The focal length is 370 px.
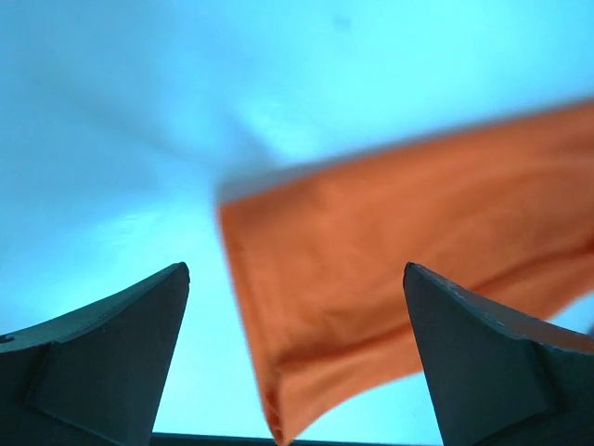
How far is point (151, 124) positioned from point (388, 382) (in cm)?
28.6

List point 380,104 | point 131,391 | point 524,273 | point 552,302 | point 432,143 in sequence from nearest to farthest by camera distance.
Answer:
1. point 131,391
2. point 380,104
3. point 432,143
4. point 524,273
5. point 552,302

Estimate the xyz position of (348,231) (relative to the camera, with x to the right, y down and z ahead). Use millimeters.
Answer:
(35, 0, 235)

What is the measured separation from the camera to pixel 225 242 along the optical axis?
206 mm

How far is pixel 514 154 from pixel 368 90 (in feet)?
0.443

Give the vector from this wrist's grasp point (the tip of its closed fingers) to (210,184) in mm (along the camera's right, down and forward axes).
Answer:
(-41, -42, 38)

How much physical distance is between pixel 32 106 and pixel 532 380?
0.608 ft

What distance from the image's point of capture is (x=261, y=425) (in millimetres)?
287

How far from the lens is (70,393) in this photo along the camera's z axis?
75 millimetres

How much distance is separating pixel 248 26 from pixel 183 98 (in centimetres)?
4.4

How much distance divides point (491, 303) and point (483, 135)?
7.33 inches

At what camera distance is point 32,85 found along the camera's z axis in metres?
0.142

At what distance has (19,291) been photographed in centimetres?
17.5

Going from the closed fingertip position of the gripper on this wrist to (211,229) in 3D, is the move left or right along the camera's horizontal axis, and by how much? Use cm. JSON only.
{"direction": "left", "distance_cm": 4.3}

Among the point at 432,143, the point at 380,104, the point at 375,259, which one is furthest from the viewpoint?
the point at 375,259

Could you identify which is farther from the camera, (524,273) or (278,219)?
(524,273)

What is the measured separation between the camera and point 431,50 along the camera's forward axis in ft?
0.672

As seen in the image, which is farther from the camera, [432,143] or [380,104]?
[432,143]

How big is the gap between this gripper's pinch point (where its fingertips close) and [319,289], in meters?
0.102

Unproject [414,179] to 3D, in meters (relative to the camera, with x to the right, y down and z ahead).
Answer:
(0.078, -0.034, 0.237)

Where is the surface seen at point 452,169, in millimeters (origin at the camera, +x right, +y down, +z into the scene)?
(107, -42, 245)

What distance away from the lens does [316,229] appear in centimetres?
22.5

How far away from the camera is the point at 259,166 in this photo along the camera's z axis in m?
0.193

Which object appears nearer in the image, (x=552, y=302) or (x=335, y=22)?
(x=335, y=22)

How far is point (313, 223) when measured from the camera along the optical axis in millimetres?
222

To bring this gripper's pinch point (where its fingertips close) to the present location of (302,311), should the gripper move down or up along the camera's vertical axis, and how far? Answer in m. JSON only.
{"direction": "down", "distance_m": 0.037}

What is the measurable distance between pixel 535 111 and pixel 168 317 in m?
0.280
